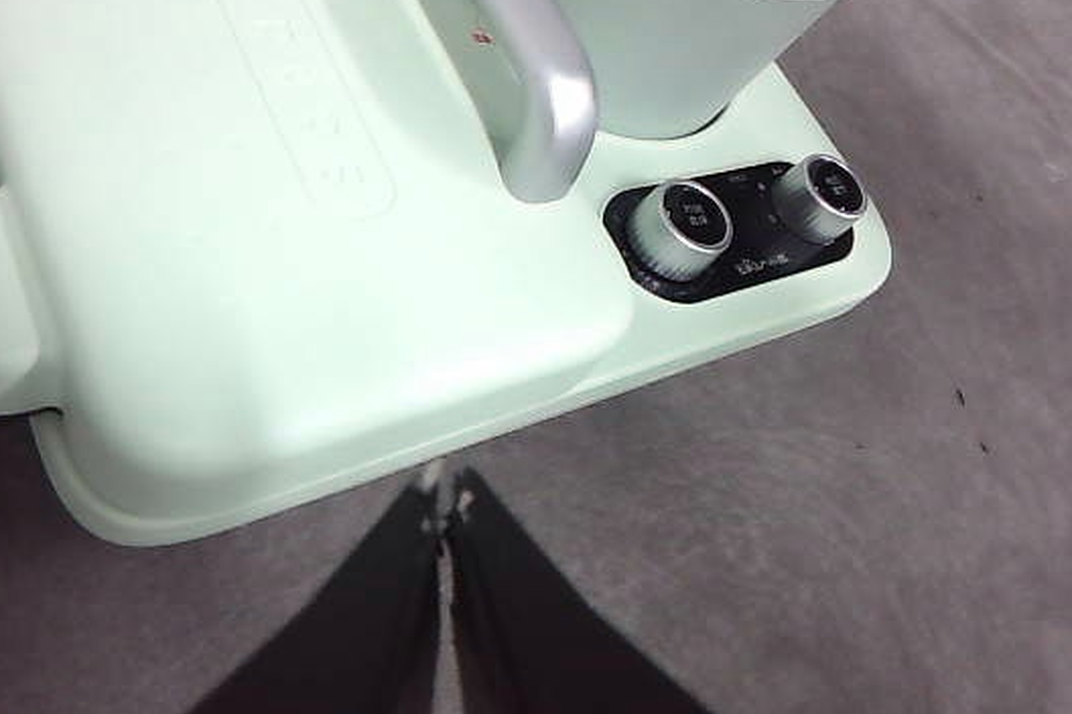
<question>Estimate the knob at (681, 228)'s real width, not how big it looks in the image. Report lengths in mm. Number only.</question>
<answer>37</answer>
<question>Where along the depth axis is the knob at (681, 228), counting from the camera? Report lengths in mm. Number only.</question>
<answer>323</answer>
